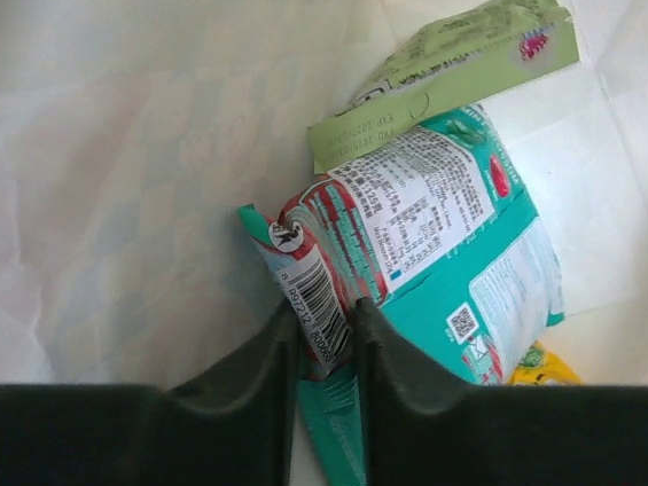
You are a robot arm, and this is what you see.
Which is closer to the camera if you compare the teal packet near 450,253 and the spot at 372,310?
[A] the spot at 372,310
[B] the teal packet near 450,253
[A]
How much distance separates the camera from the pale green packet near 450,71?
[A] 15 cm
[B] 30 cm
[A]
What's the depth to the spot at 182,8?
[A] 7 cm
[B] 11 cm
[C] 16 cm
[C]
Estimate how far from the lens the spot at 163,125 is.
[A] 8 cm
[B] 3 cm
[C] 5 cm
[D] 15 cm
[D]
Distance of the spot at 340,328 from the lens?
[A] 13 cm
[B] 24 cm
[A]
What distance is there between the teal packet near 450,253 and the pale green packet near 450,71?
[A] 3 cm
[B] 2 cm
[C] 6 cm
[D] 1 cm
[C]
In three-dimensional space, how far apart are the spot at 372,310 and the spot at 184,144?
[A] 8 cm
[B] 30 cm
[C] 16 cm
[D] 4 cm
[A]
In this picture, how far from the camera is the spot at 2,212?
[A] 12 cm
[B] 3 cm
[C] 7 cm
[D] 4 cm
[A]
